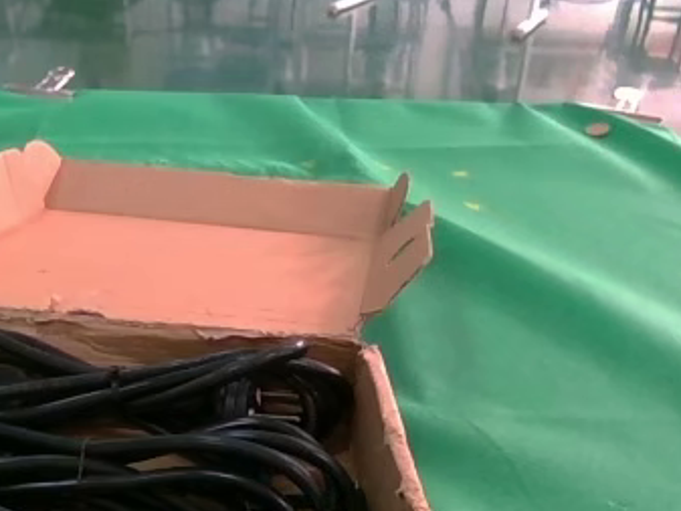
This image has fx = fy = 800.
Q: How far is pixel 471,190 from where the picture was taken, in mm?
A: roughly 582mm
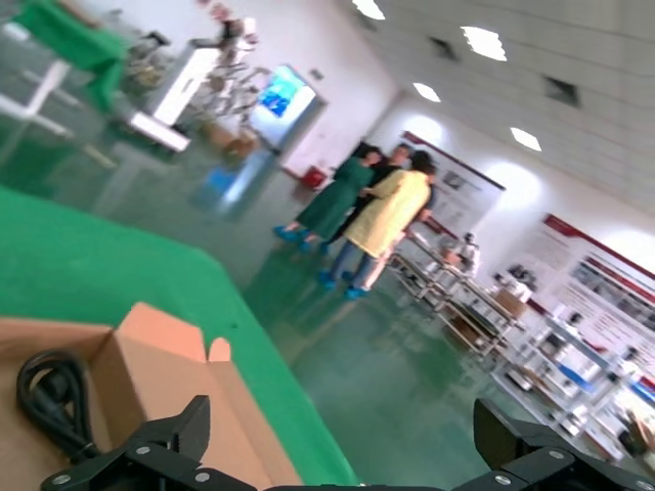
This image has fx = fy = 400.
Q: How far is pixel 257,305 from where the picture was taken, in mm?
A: roughly 2529mm
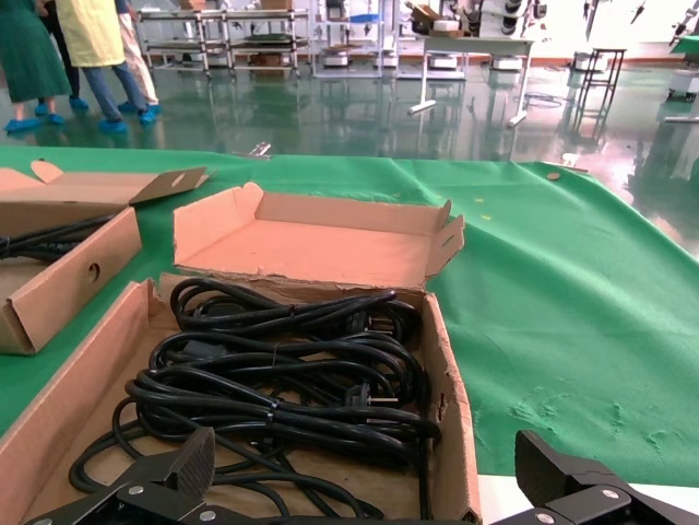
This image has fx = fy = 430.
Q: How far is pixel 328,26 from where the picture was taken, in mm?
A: roughly 4658mm
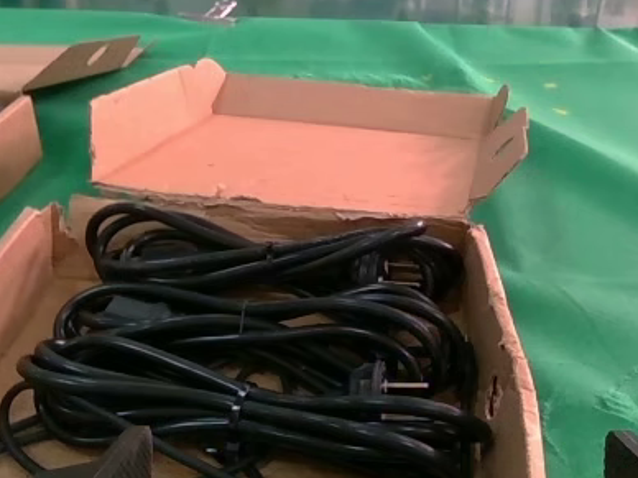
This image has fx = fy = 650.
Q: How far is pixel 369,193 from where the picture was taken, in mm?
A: roughly 410mm
